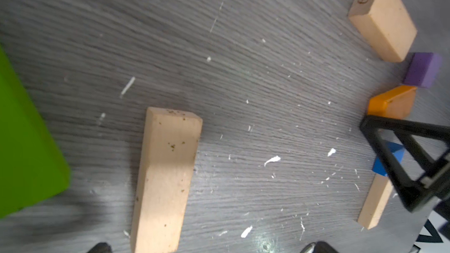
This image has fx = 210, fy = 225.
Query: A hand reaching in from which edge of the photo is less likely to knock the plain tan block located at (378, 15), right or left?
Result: left
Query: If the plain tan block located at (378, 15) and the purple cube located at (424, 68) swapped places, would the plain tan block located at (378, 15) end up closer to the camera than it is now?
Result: no
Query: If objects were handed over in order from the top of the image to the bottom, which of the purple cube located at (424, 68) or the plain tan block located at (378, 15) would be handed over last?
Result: the purple cube
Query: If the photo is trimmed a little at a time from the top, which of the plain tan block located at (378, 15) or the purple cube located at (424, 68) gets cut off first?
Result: the plain tan block
